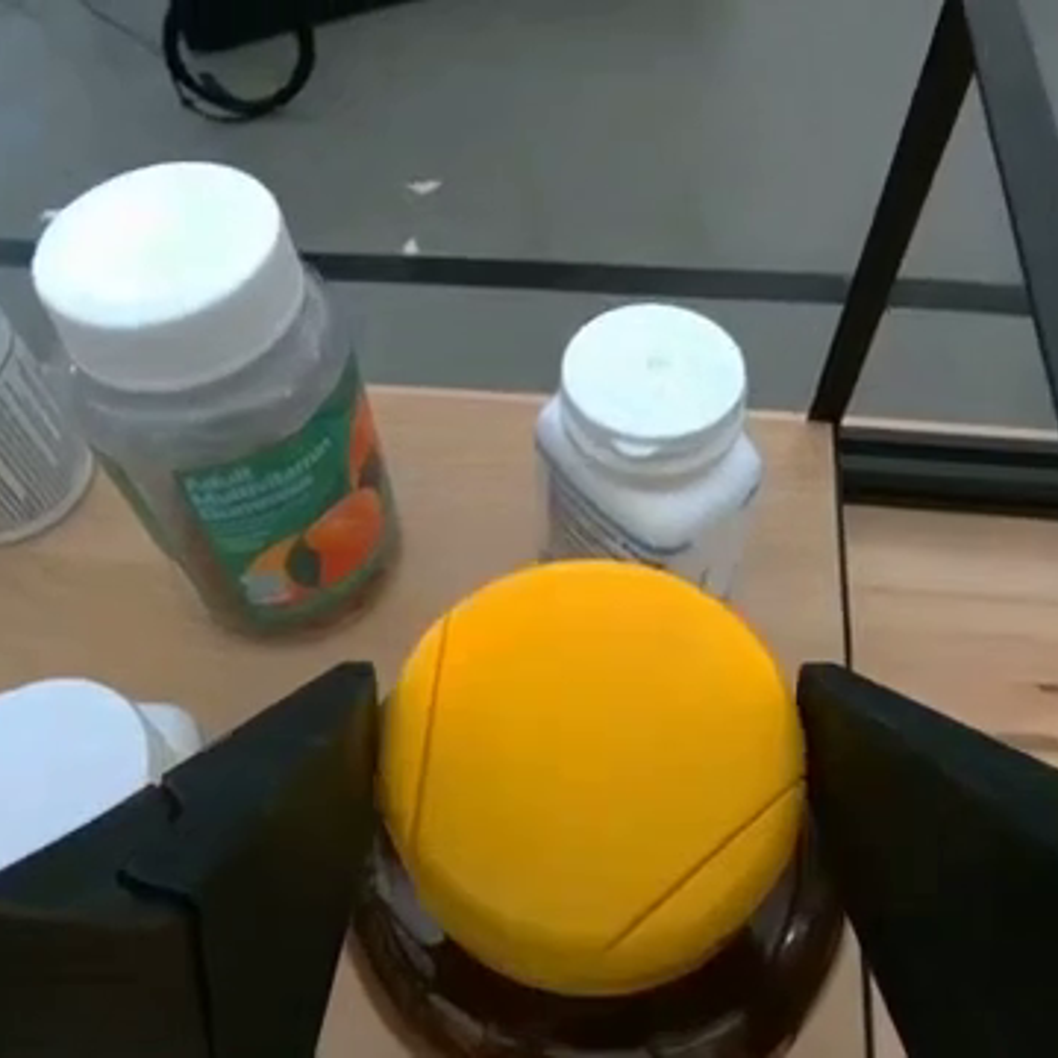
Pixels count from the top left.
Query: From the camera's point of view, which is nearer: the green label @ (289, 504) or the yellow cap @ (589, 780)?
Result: The yellow cap.
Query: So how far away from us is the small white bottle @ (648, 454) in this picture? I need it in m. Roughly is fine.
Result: 0.19 m.
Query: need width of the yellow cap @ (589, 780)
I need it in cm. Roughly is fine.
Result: 4 cm.
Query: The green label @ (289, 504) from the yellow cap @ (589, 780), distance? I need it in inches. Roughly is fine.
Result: 5 in.
